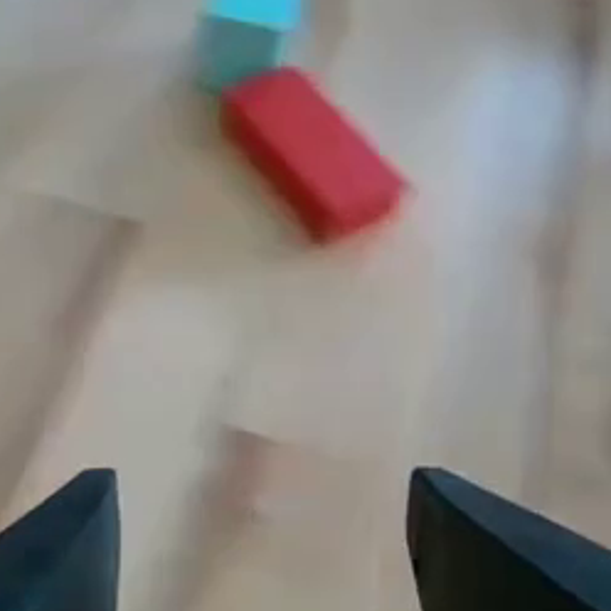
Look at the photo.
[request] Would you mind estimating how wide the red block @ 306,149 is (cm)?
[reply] It's about 3.1 centimeters across.
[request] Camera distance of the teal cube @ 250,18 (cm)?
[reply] It's 25.4 centimeters away.
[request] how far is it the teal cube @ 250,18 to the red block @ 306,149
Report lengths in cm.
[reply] Roughly 4.6 centimeters in a straight line.
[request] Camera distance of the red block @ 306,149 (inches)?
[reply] The red block @ 306,149 sits about 9.9 inches away.
